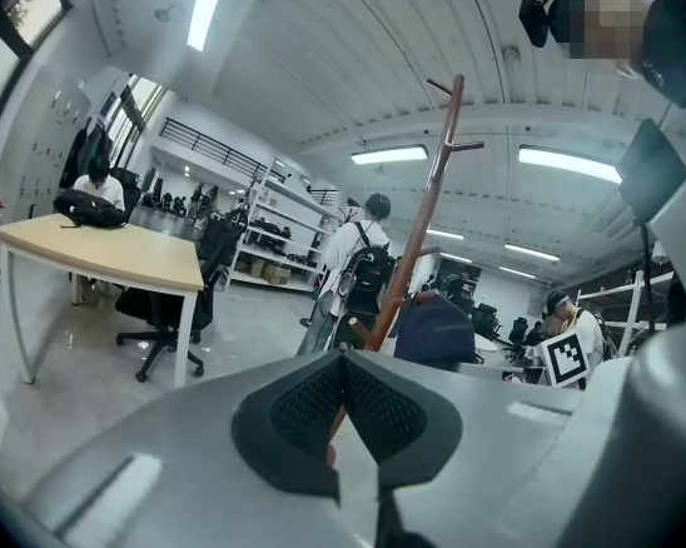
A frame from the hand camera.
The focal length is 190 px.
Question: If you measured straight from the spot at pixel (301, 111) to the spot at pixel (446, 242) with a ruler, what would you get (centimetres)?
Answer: 469.0 cm.

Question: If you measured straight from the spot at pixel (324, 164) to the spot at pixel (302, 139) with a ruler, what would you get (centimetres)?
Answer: 86.2 cm.

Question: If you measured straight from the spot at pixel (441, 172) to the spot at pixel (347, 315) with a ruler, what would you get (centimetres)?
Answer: 93.6 cm.

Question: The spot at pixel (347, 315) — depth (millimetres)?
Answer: 1140 mm.

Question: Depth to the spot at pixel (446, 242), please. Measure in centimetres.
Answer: 488.2 cm.

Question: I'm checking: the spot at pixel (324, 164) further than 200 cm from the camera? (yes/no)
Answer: Yes.

